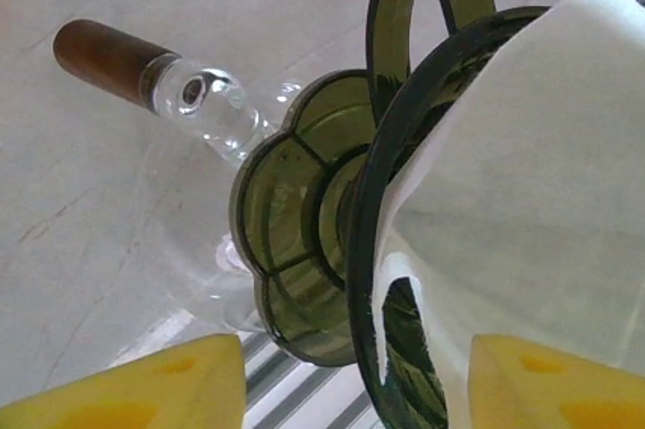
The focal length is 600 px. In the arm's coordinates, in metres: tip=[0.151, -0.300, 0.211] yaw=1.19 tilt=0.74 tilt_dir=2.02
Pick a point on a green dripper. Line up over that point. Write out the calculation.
Green dripper: pixel (308, 230)
Spot straight below the gripper: (121, 250)
Error right in the picture ≈ 0.033 m
Error up in the picture ≈ 0.014 m
Picture right, in the arm's axes = (cos(yaw), sin(yaw)) = (cos(1.19), sin(1.19)) = (0.372, 0.928)
Picture up, in the arm's axes = (-sin(yaw), cos(yaw)) = (-0.928, 0.372)
Move = error right × picture right + error up × picture up = 0.033 × (0.372, 0.928) + 0.014 × (-0.928, 0.372) = (-0.001, 0.036) m
Goal = tip + move = (0.151, -0.300) + (-0.001, 0.036) = (0.150, -0.264) m
Distance to move = √((-0.001)² + 0.036²) = 0.036 m
Lined up before the move (within 0.02 m)? 0.036 ≥ 0.02, so no
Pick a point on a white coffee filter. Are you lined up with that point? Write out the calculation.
White coffee filter: pixel (558, 185)
Spot straight below the gripper: (121, 250)
Error right in the picture ≈ 0.046 m
Error up in the picture ≈ 0.028 m
Picture right, in the arm's axes = (cos(yaw), sin(yaw)) = (cos(1.19), sin(1.19)) = (0.372, 0.928)
Picture up, in the arm's axes = (-sin(yaw), cos(yaw)) = (-0.928, 0.372)
Move = error right × picture right + error up × picture up = 0.046 × (0.372, 0.928) + 0.028 × (-0.928, 0.372) = (-0.009, 0.053) m
Goal = tip + move = (0.151, -0.300) + (-0.009, 0.053) = (0.142, -0.247) m
Distance to move = √((-0.009)² + 0.053²) = 0.054 m
Lined up (within 0.02 m)? 0.054 ≥ 0.02, so no
